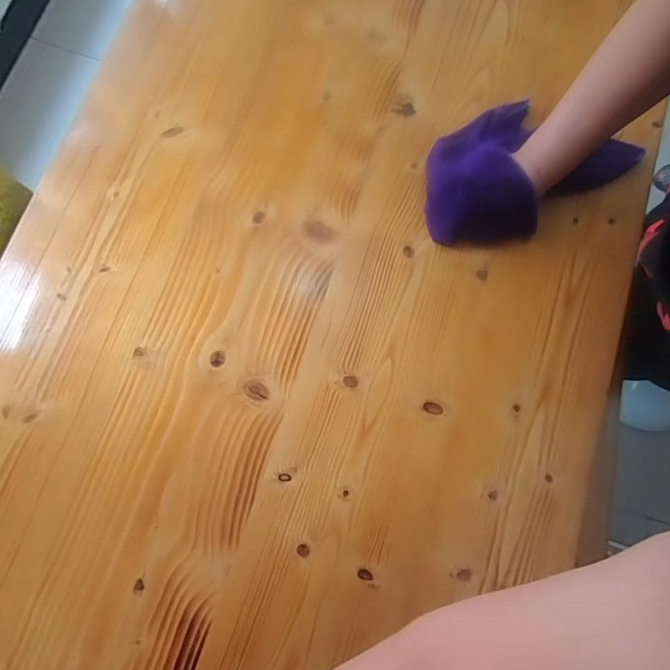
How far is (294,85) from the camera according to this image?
0.515 metres

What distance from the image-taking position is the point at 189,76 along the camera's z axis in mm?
518

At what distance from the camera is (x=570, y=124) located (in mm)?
402

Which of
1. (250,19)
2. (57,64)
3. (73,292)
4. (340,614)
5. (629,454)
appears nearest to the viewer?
(340,614)

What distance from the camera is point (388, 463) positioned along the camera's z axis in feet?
1.467

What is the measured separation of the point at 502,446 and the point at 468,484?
55mm

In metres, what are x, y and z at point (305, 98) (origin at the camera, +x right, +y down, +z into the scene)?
(-0.036, -0.286, 0.514)

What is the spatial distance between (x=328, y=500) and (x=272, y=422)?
9.7 cm

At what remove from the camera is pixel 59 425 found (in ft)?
1.442

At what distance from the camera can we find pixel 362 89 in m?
0.520

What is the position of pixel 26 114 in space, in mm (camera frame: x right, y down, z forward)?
(-1164, -833, 1618)

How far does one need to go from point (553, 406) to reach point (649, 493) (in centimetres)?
99.5

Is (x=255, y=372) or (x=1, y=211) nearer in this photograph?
(x=255, y=372)

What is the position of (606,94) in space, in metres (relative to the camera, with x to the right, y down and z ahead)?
(0.241, -0.213, 0.372)

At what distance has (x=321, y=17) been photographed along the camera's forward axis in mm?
537

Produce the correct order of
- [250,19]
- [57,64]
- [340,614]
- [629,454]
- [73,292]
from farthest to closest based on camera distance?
[57,64] → [629,454] → [250,19] → [73,292] → [340,614]

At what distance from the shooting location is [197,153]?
0.501 meters

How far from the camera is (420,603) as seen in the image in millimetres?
418

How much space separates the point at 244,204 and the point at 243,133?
0.087m

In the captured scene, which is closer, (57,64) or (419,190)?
(419,190)

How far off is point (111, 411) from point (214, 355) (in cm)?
11.9

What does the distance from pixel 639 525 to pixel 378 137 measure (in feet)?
4.116

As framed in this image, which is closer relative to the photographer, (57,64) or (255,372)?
(255,372)
